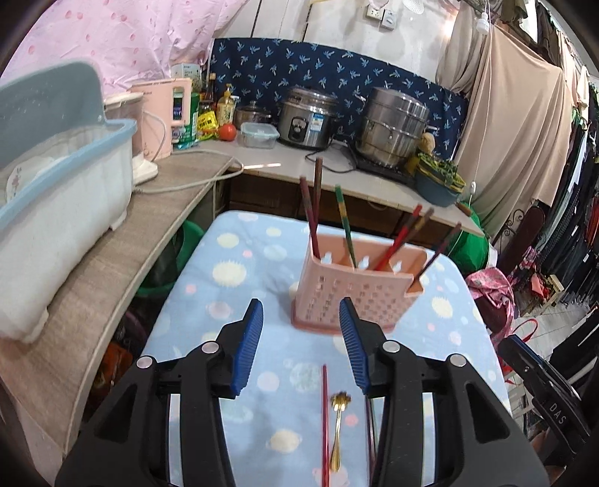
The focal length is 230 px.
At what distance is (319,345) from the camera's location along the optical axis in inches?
12.85

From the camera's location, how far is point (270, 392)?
0.26m

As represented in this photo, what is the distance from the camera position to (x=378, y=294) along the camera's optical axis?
0.29 metres

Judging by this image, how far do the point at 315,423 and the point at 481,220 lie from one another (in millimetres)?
1594

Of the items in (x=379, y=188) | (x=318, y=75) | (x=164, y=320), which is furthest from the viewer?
(x=318, y=75)

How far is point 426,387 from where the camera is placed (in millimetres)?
61

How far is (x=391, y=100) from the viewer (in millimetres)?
714

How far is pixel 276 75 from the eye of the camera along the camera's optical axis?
0.95m

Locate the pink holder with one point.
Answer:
[352, 296]

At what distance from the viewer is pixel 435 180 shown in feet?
2.52

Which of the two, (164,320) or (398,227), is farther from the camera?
(398,227)

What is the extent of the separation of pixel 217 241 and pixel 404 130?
791mm

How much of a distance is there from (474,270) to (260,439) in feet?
3.98

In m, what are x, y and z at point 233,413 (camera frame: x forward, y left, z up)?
(0.223, 0.085, -0.213)

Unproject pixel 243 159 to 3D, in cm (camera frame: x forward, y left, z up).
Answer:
(72.8, 19.3, 28.5)

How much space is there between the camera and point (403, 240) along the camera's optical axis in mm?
306

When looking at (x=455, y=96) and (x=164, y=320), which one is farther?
(x=455, y=96)

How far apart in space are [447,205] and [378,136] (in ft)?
1.38
